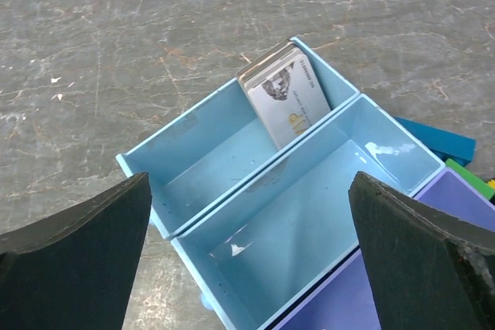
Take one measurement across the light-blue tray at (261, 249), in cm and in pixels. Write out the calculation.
Real size ≈ 16.5 cm
Opposite edges: (205, 294), (410, 135)
Size in pixels = √((410 − 205)² + (294 − 135)²) = 259 px
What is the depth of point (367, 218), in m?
0.126
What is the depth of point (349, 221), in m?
0.277
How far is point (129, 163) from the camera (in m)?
0.250
